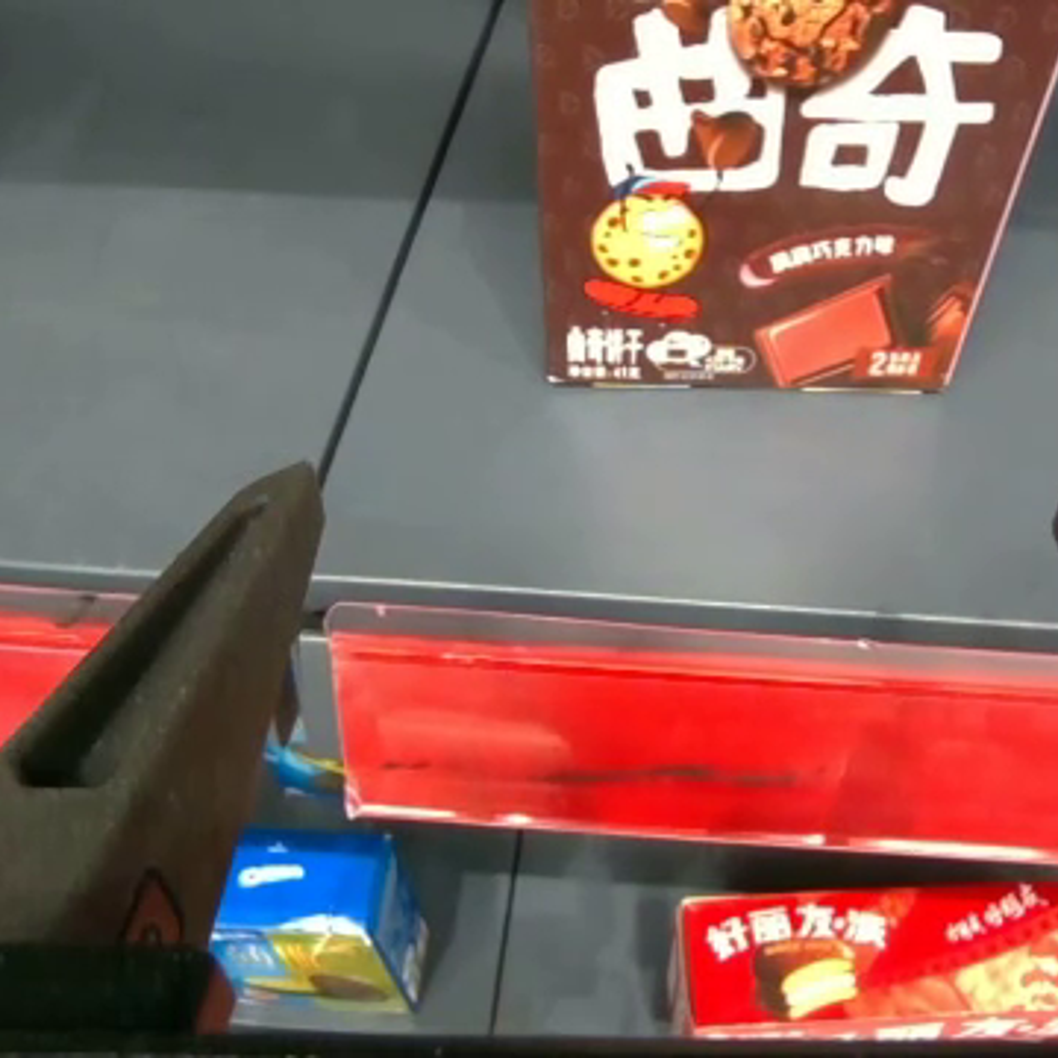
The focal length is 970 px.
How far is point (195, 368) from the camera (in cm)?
22.2
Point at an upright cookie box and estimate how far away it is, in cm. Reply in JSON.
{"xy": [768, 192], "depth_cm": 17.7}
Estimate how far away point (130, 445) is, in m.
0.21
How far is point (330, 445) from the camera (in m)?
0.21
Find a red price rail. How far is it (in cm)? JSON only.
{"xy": [865, 733], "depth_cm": 17.6}
